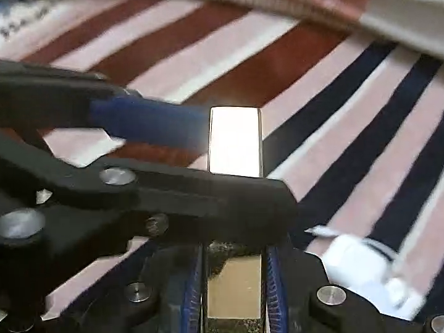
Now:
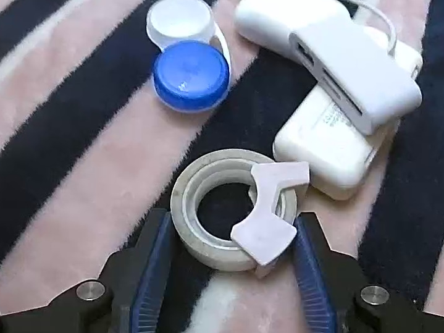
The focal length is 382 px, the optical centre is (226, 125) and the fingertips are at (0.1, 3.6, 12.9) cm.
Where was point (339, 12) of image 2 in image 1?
[381, 268]
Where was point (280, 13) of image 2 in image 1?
[347, 271]
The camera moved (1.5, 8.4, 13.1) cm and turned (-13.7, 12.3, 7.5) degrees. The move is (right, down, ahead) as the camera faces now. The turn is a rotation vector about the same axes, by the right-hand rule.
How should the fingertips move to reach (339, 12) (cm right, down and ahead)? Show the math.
Same point in image 1: (381, 268)
Lens distortion: too large to triangulate
Depth ≈ 16.9 cm
Right of the camera ≈ 5.3 cm
Down from the camera ≈ -5.3 cm
From the fingertips = (right, down, depth) - fingertips = (5.3, -5.3, 16.9) - (0.1, 3.6, 12.9) = (5.2, -8.9, 4.0) cm
Would the fingertips close on that exact spot? no
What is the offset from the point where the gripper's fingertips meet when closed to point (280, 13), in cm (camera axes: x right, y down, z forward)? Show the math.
Same point in image 1: (347, 271)
Lens distortion: too large to triangulate
Depth ≈ 16.5 cm
Right of the camera ≈ 2.4 cm
Down from the camera ≈ -5.0 cm
From the fingertips = (right, down, depth) - fingertips = (2.4, -5.0, 16.5) - (0.1, 3.6, 12.9) = (2.3, -8.6, 3.6) cm
Would the fingertips close on that exact spot? no
